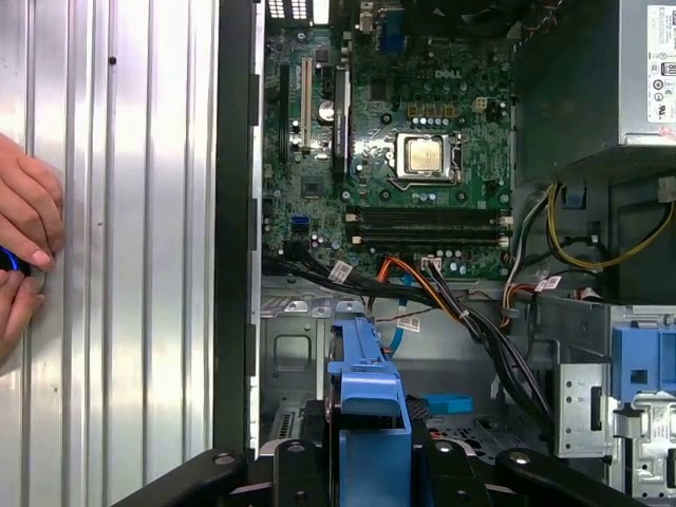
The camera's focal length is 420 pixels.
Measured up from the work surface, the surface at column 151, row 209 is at 0 cm.
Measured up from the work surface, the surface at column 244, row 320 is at 18 cm.
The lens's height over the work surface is 43 cm.
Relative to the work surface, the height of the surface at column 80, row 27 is 0 cm.
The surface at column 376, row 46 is 2 cm above the work surface.
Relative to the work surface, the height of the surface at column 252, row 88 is 17 cm.
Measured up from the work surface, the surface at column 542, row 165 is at 6 cm.
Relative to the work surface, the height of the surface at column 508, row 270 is 2 cm.
